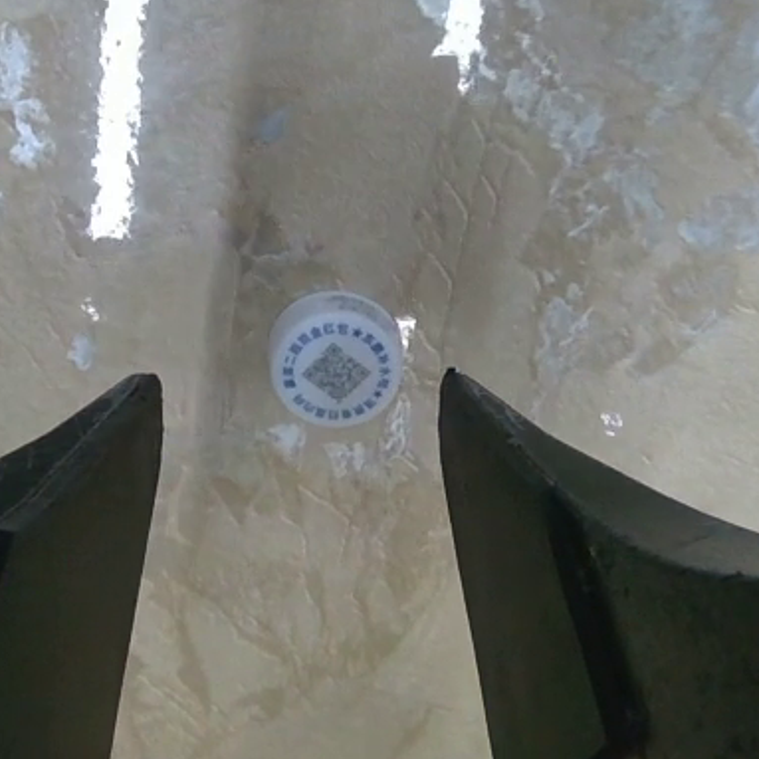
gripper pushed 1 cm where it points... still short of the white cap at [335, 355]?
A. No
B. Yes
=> B. Yes
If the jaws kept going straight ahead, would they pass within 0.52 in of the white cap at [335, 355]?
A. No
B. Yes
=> A. No
